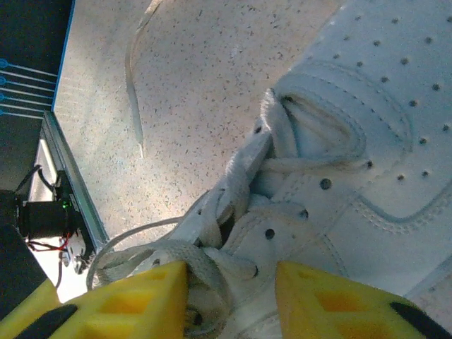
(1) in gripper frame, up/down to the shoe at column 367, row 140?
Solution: Up: 44 millimetres.
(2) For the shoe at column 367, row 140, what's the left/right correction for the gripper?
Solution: Right: 41 millimetres.
